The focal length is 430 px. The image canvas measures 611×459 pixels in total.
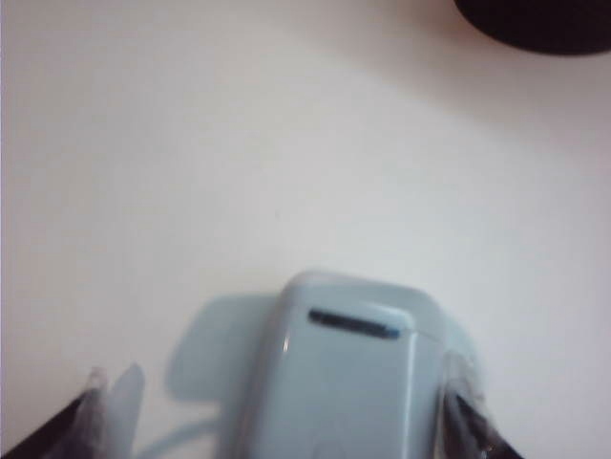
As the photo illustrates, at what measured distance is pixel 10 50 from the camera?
20.2 cm

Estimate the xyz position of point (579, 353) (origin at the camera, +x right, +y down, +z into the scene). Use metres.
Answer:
(0.069, 0.032, 0.112)

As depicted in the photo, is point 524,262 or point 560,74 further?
point 560,74

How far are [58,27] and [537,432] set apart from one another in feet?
0.815

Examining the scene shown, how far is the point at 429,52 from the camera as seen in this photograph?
0.567 ft

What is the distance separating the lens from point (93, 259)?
0.141m

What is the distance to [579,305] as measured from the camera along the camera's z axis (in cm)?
11.8

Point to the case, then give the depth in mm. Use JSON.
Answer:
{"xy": [344, 382], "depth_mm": 94}

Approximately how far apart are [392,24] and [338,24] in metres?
0.023

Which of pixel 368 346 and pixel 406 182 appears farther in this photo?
pixel 406 182

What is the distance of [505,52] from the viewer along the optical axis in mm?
169

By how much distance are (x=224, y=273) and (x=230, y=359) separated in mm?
26

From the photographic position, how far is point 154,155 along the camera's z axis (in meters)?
0.160

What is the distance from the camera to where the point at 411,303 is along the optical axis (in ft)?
0.391

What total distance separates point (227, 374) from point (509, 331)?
0.252ft

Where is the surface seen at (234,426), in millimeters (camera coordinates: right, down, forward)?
(-20, 51, 112)

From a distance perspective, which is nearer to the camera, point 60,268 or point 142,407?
point 142,407

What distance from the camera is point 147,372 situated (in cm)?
12.1
